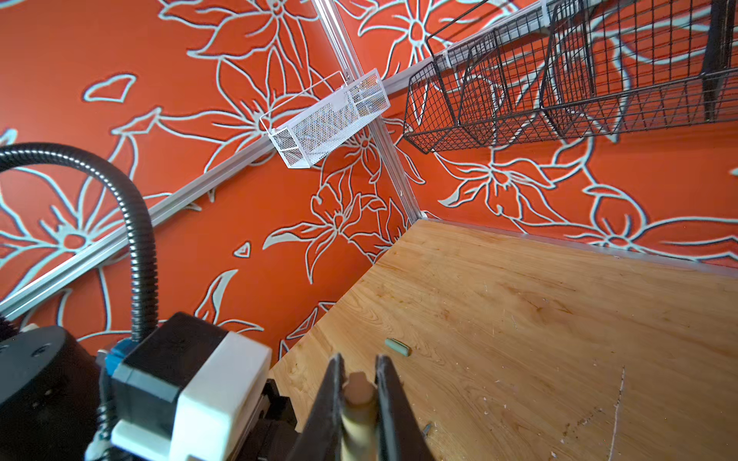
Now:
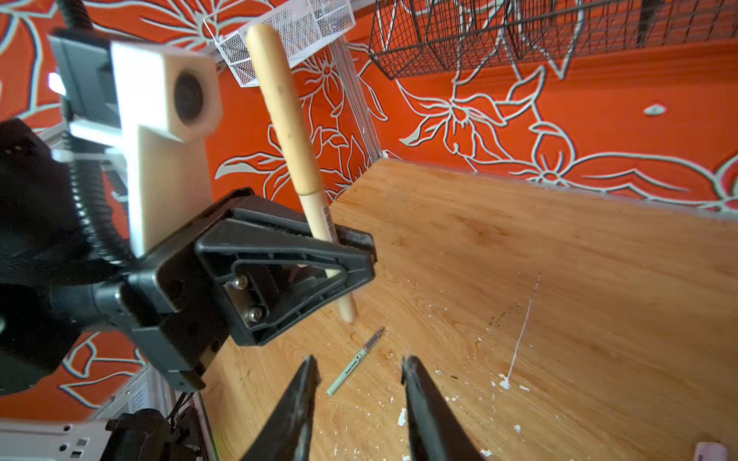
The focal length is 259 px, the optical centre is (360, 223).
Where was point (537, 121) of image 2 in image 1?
[592, 184]
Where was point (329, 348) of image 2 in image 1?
hidden
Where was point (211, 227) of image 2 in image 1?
moved
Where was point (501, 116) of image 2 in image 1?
[547, 179]
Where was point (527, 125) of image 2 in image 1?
[580, 187]
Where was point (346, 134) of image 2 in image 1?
[384, 198]
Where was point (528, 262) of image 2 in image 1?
[606, 350]
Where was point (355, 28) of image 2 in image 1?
[390, 108]
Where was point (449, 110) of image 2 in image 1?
[488, 173]
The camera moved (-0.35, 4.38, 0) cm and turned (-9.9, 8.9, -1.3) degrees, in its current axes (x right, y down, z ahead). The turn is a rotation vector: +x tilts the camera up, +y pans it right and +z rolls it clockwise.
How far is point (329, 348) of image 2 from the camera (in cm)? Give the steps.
In image 1: hidden, so can't triangulate
Depth by eye ≈ 45.5 cm
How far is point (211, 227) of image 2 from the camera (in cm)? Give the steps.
In image 1: it moved, so can't triangulate
Depth by eye ≈ 12.8 cm
